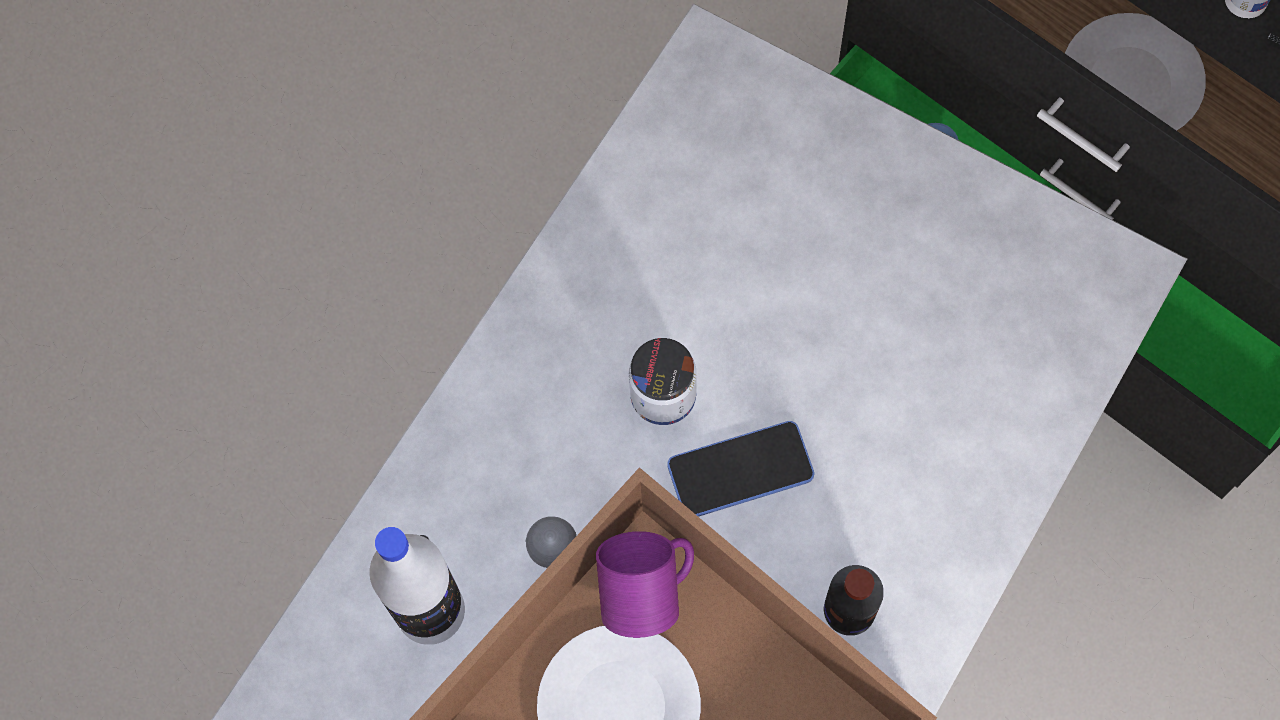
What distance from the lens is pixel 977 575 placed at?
2.109 metres

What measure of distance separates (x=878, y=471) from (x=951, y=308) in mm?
215

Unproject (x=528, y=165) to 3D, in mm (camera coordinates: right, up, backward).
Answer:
(-182, 317, -3144)

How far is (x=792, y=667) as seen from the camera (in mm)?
2077

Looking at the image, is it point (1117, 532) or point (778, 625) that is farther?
point (1117, 532)

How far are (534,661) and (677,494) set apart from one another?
242mm

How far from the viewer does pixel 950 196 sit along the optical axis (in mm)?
2262

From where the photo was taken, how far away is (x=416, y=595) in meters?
1.911

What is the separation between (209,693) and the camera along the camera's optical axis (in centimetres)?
286.4

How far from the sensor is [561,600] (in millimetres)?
2107

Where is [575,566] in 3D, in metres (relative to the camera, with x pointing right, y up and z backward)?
(-0.069, -0.220, -2.049)

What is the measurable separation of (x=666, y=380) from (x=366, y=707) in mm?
478

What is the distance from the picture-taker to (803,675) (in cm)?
207.4

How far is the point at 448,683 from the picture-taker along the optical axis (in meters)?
1.962

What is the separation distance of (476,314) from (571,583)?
1034 millimetres

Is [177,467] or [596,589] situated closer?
[596,589]

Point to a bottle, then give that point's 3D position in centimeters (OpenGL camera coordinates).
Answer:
[416,586], at (-22.1, -22.4, -190.2)
